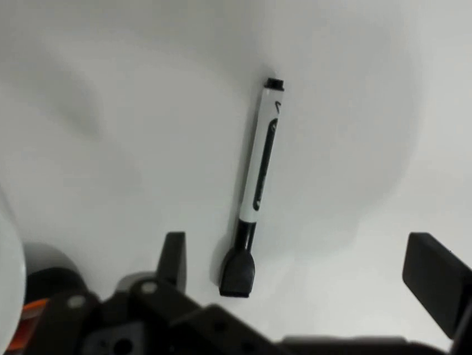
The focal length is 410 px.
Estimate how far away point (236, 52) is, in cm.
19.5
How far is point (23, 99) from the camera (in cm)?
19.0
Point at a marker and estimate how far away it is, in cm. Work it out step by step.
Position in the image: (237, 265)
Opposite edges: (234, 296), (268, 78)
Apparent span = √((268 - 234)² + (296 - 78)²) = 221 px
Actual span ≈ 12.0 cm
Distance from the camera = focal length × actual span / apparent span = 410 × 12.0 / 221 = 22.3 cm
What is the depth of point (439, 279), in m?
0.135
